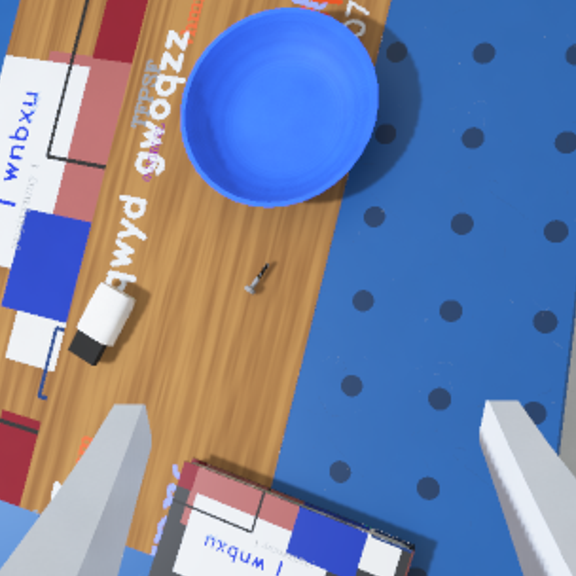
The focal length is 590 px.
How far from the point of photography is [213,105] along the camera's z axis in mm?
383

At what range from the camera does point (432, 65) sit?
36.2 cm

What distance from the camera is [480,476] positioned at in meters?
0.32

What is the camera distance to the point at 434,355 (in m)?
0.34

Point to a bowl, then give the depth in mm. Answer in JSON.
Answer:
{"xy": [279, 107], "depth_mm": 379}

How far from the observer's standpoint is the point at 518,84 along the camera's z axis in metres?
0.35

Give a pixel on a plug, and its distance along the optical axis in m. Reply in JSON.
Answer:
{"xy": [101, 323], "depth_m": 0.378}

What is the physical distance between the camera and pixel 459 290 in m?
0.34

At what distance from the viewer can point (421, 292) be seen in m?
0.34
